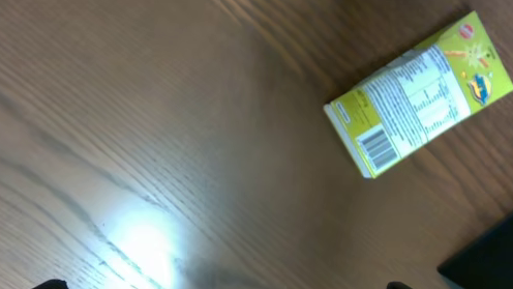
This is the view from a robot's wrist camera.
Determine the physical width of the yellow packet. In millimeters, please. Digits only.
76
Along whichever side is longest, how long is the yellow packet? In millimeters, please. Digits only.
150
